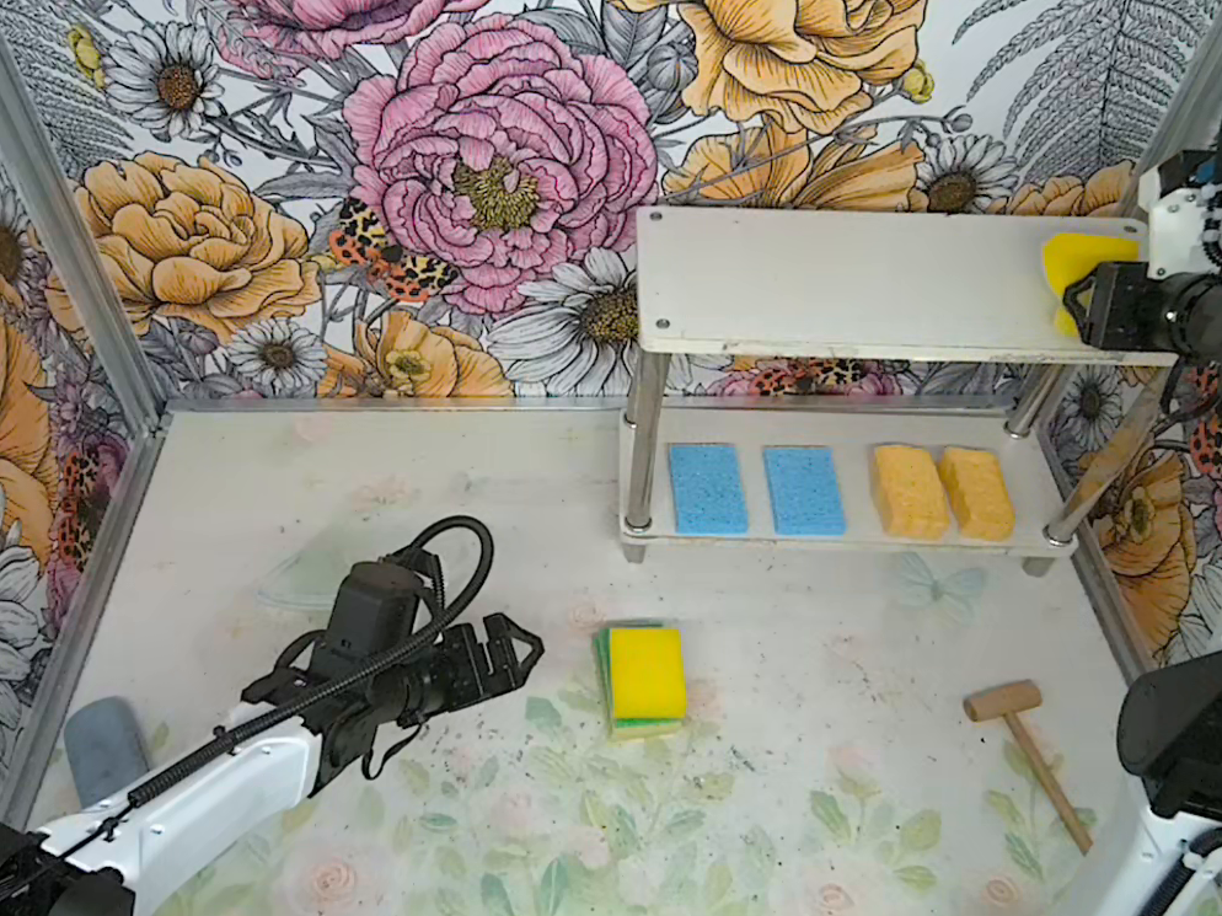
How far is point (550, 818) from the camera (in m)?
0.89
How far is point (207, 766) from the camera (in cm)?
54.6
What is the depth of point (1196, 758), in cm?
52.5
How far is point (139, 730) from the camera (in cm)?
94.2
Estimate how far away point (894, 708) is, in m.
0.97
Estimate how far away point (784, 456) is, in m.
1.09
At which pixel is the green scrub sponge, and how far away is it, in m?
(643, 667), 0.918 m
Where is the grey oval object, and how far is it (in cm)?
(103, 750), 89.2 cm
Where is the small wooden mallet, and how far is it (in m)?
(1005, 698), 0.946 m
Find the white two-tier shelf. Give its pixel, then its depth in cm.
(815, 384), 128.6 cm
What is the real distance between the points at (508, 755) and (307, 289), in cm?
61.7
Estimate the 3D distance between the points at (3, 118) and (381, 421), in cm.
53.3
